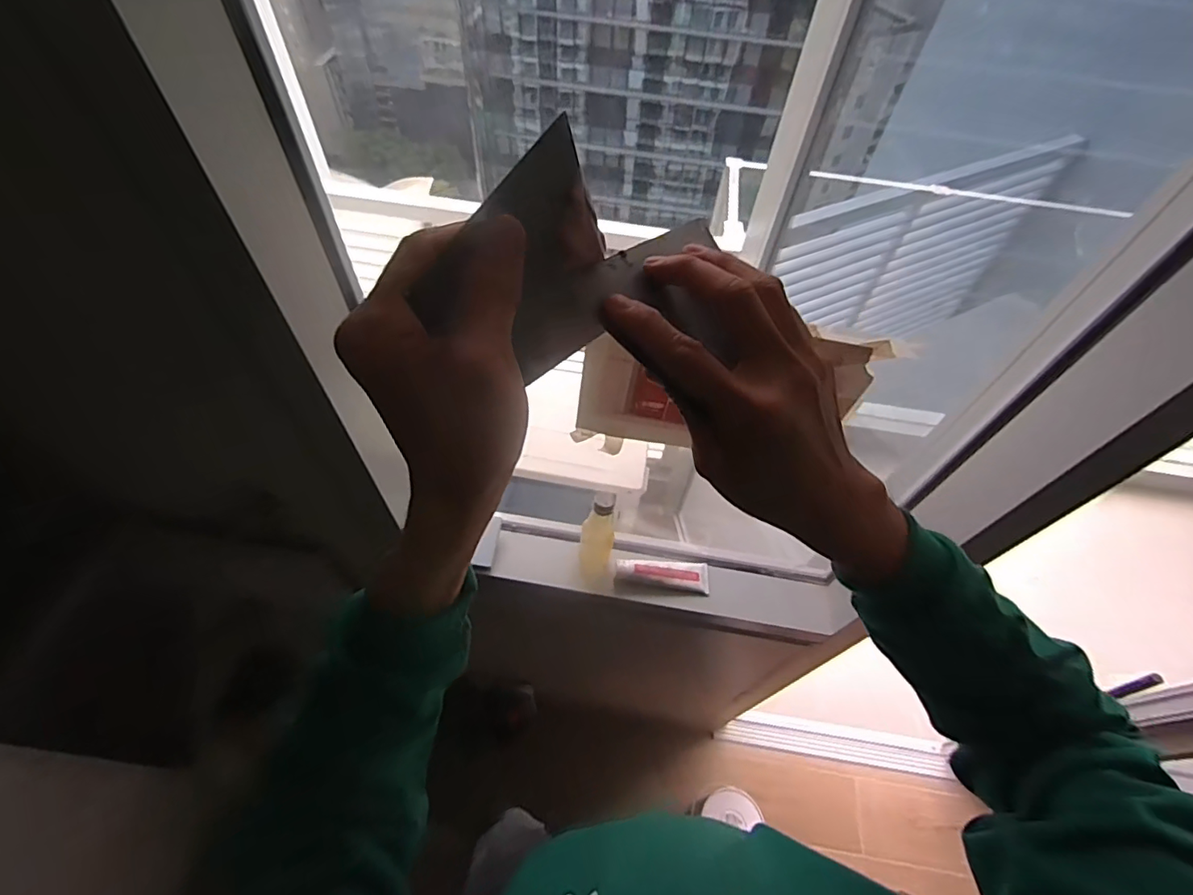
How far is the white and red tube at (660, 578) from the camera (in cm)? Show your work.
Edges: (613, 563), (708, 580)
Physical size ~ 16.6 cm
Apparent size = sqrt((708 - 613)**2 + (580 - 563)**2) = 97 px
Focal length ~ 540 px
Depth = focal length * physical size / apparent size = 540 * 16.6 / 97 = 92.4 cm
